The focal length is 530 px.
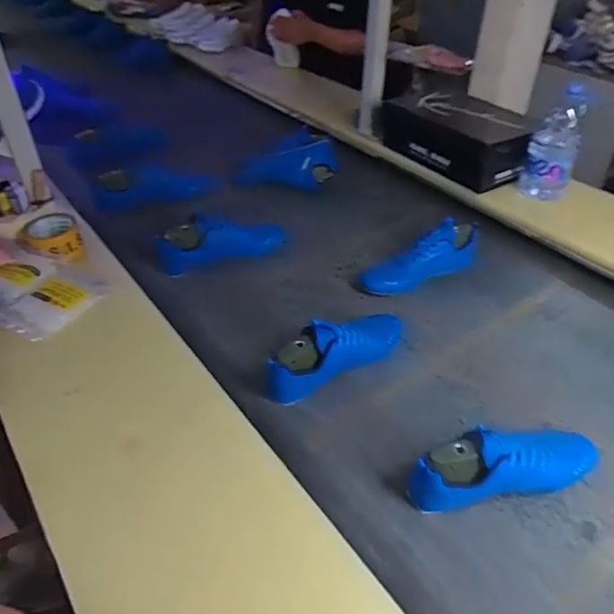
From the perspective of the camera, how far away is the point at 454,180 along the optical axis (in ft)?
4.245

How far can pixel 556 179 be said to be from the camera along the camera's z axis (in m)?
1.202

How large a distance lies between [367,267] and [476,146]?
434 millimetres

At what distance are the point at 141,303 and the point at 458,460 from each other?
1.802ft

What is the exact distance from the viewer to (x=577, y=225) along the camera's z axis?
4.045 feet

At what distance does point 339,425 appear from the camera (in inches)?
30.89

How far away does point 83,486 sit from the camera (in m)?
0.657

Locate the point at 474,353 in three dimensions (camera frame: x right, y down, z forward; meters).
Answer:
(0.286, 0.079, 0.912)

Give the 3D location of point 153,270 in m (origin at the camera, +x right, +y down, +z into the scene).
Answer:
(-0.312, -0.074, 1.087)

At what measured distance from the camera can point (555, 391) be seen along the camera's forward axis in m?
0.853

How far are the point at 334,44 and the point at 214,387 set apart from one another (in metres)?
1.299

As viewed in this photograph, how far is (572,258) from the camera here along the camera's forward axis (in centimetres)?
111.4

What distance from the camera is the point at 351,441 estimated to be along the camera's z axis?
2.502 ft

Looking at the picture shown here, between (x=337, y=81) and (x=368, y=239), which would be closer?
(x=368, y=239)

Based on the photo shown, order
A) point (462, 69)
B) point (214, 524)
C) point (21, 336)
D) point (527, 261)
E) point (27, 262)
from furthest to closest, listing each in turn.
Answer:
point (462, 69) > point (527, 261) > point (27, 262) > point (21, 336) > point (214, 524)

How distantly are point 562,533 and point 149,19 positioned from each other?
2736mm

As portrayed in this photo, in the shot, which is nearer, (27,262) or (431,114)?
(27,262)

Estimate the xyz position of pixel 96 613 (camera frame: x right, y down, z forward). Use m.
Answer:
(-0.218, 0.318, 0.553)

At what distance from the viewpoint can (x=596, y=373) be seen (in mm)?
887

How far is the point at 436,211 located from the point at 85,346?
88.7 cm

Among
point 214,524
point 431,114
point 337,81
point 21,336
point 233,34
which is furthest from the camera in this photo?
point 233,34

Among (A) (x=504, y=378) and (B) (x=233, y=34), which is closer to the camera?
(A) (x=504, y=378)

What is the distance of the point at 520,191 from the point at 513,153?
0.092 metres
